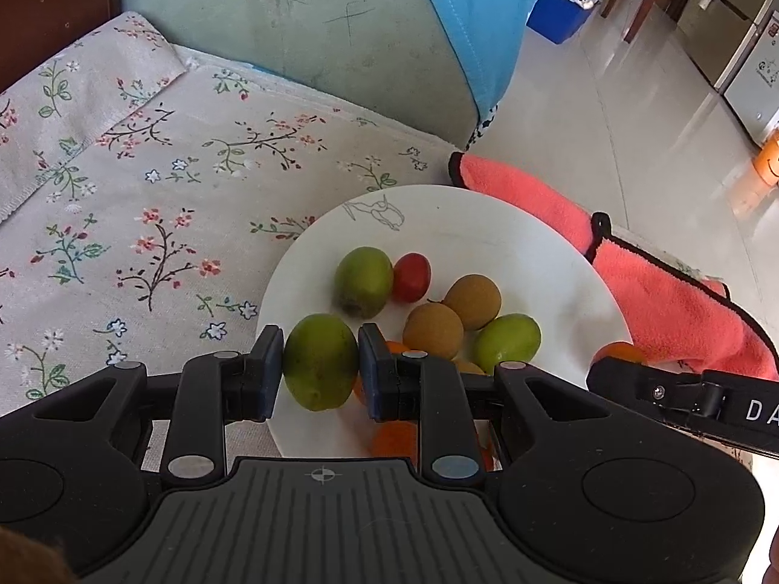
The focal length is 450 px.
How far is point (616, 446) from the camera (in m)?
0.06
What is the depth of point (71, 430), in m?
0.06
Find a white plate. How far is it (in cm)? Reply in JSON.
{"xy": [463, 231], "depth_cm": 25.4}
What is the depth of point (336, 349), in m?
0.14
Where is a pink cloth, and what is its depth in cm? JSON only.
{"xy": [678, 317], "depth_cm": 21.6}
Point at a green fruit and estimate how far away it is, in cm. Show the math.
Position in the image: (322, 348)
Endpoints: (320, 313), (320, 410)
Span in pixels = 410 - 313 = 97 px
Actual span ≈ 3.2 cm
Distance = focal length · actual span / span in pixels = 450 · 3.2 / 97 = 14.8 cm
